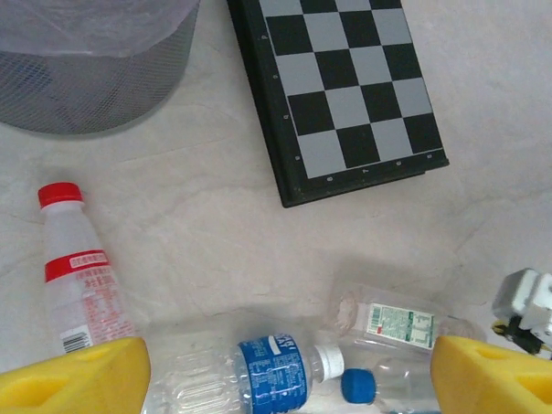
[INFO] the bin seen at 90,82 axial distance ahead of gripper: 16.9 cm
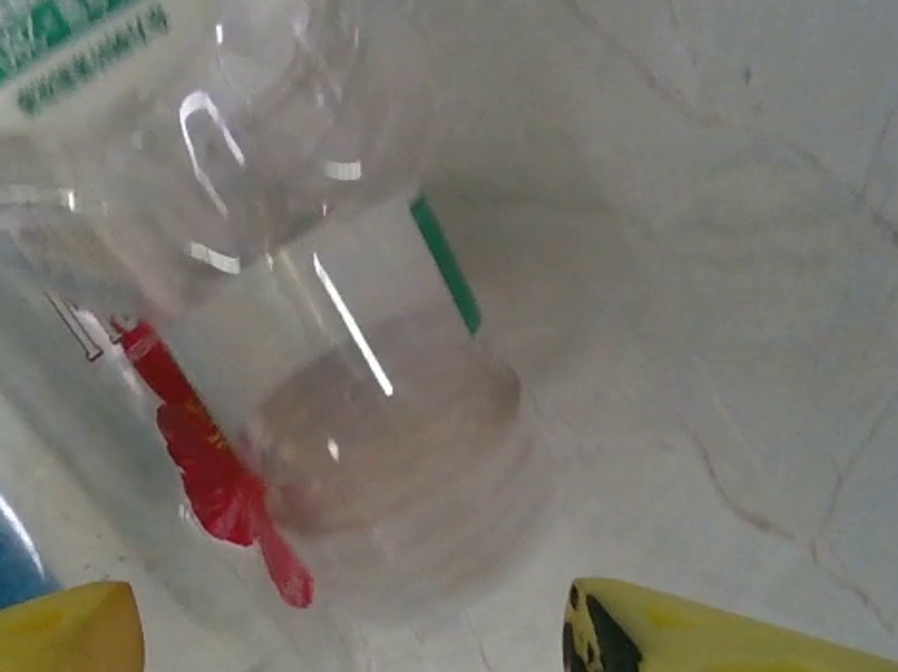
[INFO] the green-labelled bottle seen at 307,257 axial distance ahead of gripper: 1.2 cm
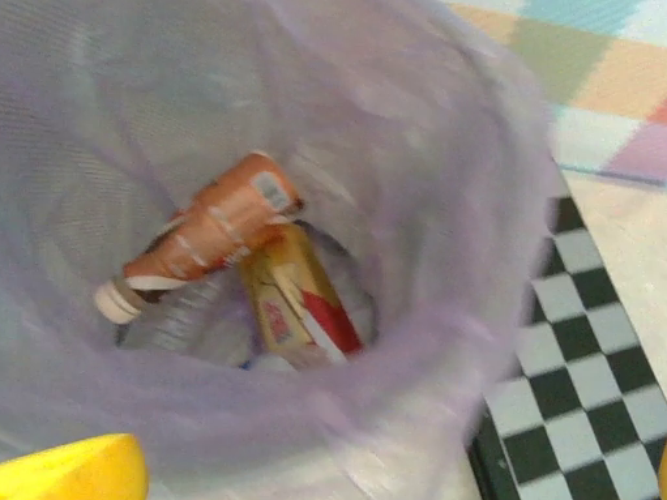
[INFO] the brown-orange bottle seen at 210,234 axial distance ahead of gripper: 26.7 cm
